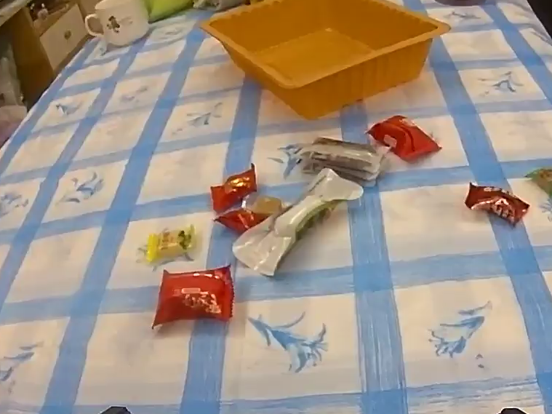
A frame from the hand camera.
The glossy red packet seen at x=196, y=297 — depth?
391 millimetres.
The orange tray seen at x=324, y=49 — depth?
701 millimetres.
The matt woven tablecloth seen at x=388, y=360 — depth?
360 millimetres.
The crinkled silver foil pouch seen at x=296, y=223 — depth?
432 millimetres.
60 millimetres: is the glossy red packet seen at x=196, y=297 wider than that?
Nope.
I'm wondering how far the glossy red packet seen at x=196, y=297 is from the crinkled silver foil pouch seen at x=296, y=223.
101 millimetres.
